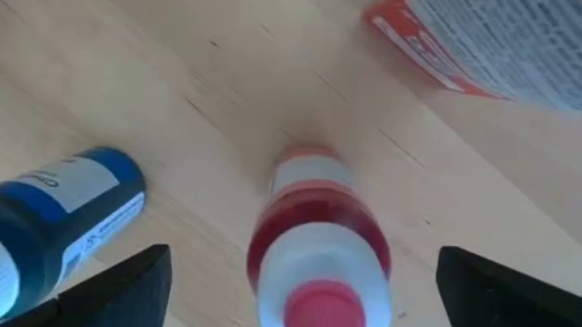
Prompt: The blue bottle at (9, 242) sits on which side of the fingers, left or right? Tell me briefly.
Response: To center on the blue bottle at (9, 242), the arm must translate left.

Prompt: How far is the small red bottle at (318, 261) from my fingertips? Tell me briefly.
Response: The distance from the fingertips to the small red bottle at (318, 261) is 30 millimetres.

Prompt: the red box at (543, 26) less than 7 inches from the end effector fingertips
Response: yep

